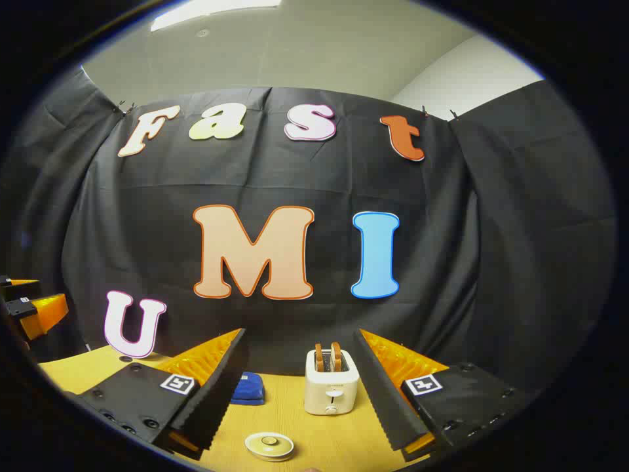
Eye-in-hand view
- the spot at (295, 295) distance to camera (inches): 24.2
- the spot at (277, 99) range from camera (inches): 29.3
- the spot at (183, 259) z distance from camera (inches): 22.9
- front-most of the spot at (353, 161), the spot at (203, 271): spot at (203, 271)
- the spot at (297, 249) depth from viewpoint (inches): 24.9
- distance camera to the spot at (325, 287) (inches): 24.8
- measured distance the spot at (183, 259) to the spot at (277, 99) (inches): 33.1
